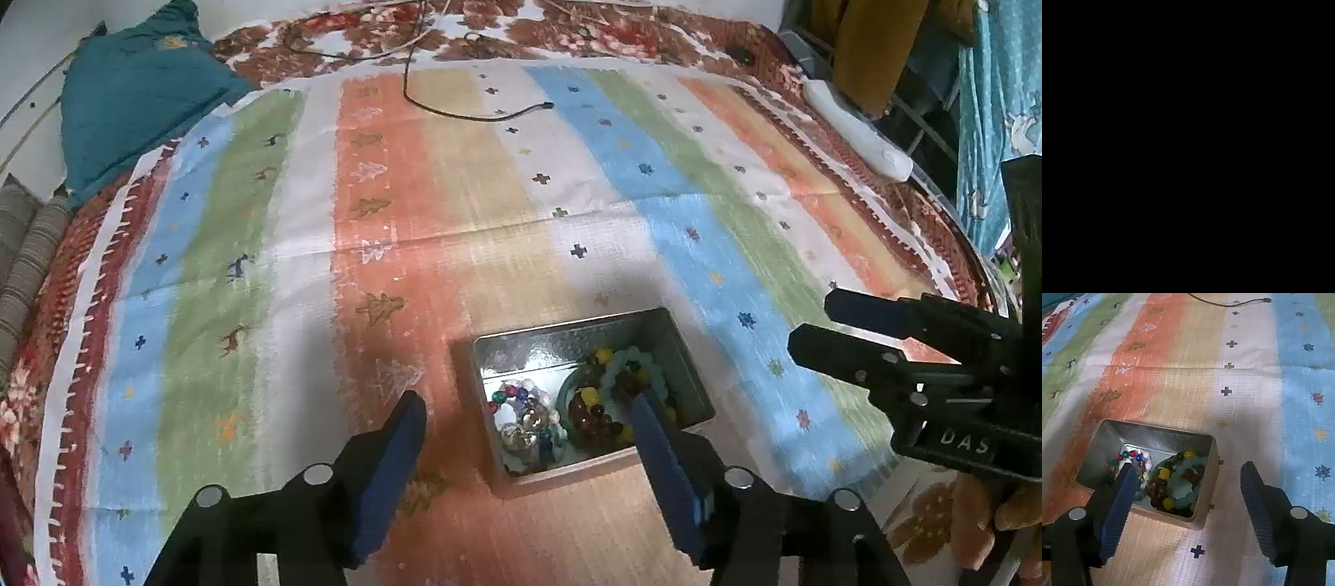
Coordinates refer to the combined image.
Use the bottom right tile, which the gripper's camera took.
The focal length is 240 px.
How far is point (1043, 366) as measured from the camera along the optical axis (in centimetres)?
47.1

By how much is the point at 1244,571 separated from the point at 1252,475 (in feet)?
0.554

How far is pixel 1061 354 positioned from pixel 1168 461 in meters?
0.408

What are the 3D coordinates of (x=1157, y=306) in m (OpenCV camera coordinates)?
(-0.078, -0.321, 0.503)

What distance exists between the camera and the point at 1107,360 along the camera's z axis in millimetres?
426

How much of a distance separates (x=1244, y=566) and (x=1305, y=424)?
0.652 ft

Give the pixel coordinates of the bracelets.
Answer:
(1178,483)

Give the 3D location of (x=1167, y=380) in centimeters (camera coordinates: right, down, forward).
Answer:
(-3.5, -9.7, 37.7)

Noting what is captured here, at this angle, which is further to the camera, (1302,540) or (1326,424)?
(1326,424)

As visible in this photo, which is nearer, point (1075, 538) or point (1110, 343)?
point (1075, 538)

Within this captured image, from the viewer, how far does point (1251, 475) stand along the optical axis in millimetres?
108

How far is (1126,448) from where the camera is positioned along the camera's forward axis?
0.318 metres

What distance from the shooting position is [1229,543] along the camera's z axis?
9.40 inches

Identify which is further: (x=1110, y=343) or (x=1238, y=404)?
(x=1110, y=343)

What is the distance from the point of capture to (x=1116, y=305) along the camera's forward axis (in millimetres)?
550

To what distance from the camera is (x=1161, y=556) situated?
0.794 ft

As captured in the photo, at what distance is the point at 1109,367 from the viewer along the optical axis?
0.413m

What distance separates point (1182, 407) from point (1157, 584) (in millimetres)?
243
